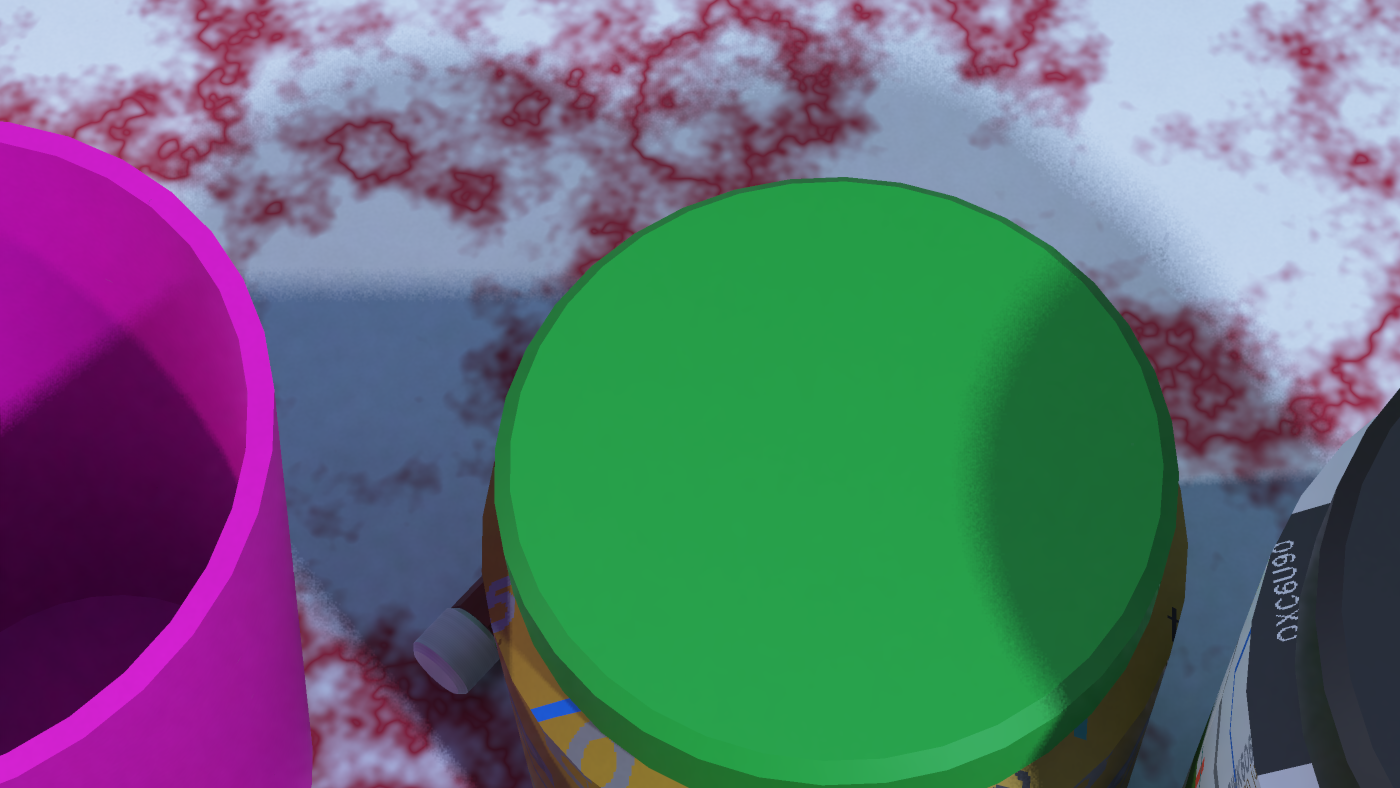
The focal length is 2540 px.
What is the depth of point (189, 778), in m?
0.301
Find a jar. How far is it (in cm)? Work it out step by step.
Location: (834, 507)
Edges: (490, 482), (1178, 482)
Span in the image = 1178 - 490 = 688 px
Actual span ≈ 7.8 cm
Depth = focal length * actual span / span in the image = 2540 * 7.8 / 688 = 28.8 cm
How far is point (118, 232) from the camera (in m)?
0.309
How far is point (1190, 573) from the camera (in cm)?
38.7
